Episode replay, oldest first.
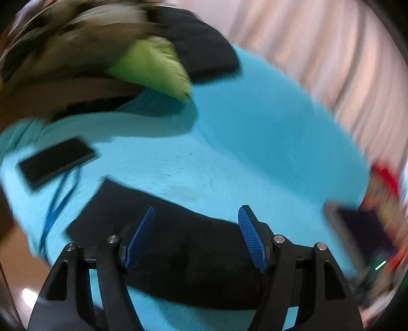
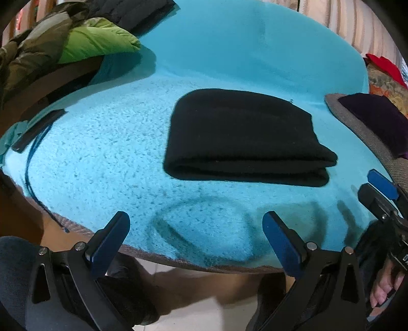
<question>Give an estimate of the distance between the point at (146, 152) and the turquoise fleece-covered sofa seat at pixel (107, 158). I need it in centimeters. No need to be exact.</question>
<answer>Approximately 6 cm.</answer>
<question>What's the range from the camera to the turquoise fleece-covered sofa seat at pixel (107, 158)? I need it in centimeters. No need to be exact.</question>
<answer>Approximately 19 cm.</answer>
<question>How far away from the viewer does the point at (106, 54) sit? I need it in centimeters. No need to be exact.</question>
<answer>Approximately 38 cm.</answer>
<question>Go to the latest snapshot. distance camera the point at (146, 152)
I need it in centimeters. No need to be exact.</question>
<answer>Approximately 20 cm.</answer>
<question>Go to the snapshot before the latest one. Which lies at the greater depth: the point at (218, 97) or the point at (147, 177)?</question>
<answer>The point at (218, 97).</answer>
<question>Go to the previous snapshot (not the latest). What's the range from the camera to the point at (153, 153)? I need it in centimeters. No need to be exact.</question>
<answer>Approximately 36 cm.</answer>
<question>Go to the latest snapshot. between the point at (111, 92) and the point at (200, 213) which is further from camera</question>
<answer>The point at (111, 92).</answer>
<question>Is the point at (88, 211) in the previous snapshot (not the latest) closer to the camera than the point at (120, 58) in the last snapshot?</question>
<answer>Yes.</answer>
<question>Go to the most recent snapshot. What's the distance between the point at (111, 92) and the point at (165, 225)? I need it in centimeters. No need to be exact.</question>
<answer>Approximately 43 cm.</answer>
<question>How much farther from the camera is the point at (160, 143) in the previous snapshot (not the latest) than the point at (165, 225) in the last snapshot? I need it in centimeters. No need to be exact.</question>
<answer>29 cm.</answer>
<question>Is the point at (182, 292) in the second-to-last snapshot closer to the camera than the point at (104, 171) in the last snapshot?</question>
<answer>Yes.</answer>
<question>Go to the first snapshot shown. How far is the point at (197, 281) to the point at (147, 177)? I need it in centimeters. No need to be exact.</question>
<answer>Approximately 20 cm.</answer>
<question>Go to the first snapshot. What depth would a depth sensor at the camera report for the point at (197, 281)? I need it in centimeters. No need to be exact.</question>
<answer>Approximately 15 cm.</answer>
